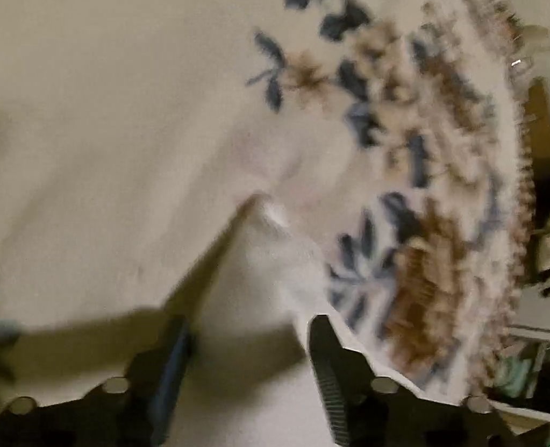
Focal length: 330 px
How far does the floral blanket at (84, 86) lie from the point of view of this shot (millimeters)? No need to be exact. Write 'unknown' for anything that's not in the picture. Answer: 100 mm.
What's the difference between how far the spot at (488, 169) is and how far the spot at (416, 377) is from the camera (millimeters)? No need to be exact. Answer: 103 mm.
